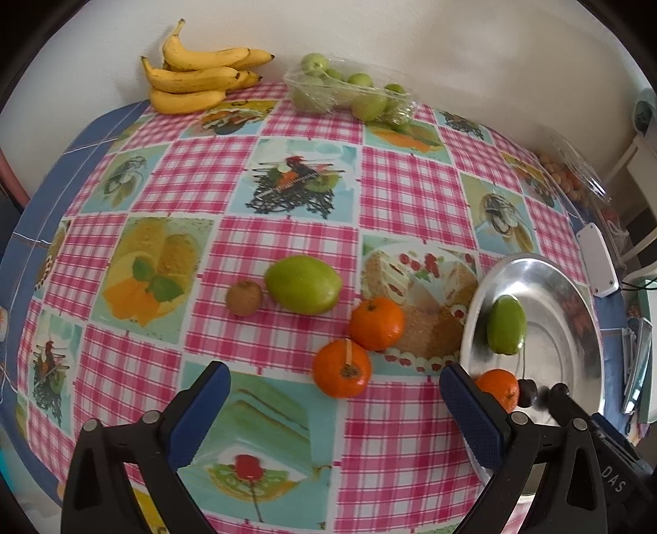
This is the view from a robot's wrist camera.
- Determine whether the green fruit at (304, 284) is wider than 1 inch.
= Yes
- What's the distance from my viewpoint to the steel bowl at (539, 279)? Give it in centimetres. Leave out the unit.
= 19.9
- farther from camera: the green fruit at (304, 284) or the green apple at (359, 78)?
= green apple
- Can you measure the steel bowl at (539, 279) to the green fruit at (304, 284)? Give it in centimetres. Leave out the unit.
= 23.7
